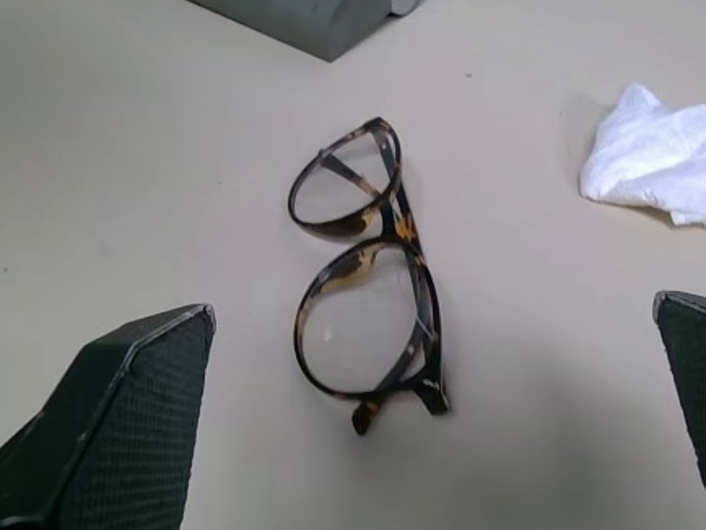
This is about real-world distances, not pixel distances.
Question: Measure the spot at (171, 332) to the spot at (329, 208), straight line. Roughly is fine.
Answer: approx. 17 cm

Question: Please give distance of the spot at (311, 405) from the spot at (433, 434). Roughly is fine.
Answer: approx. 4 cm

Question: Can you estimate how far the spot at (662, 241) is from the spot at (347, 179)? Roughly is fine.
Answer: approx. 13 cm

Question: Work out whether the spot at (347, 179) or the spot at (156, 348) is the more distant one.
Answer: the spot at (347, 179)

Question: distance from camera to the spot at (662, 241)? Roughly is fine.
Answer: approx. 25 cm

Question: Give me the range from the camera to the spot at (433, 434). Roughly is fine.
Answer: approx. 18 cm

